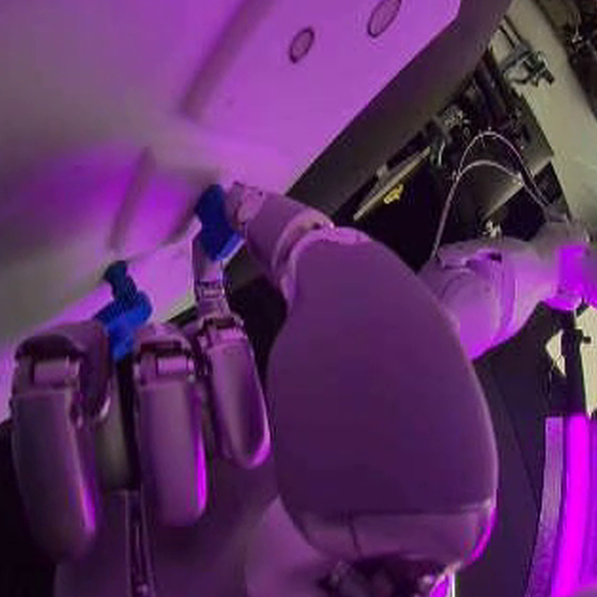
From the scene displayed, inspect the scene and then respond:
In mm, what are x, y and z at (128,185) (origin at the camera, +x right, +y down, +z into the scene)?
(-69, -37, 86)

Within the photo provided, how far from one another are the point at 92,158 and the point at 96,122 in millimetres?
13

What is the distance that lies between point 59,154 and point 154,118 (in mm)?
34

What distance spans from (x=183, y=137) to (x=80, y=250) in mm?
62

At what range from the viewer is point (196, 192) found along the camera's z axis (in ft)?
0.409

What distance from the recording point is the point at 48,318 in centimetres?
9.9

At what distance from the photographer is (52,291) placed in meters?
0.089

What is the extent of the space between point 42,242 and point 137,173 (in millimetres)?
45

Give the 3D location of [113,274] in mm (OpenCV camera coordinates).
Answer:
(-103, -11, 119)

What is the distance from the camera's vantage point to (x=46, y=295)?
0.086m

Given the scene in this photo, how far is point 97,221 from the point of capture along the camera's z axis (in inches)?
3.37

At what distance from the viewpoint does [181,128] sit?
3.29 inches

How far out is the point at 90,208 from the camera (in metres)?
0.077

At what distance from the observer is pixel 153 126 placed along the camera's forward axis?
0.239ft

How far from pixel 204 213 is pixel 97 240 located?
0.055 metres

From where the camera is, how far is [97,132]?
5.7 centimetres

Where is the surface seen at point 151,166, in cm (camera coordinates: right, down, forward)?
(-5.8, -4.3, 8.6)
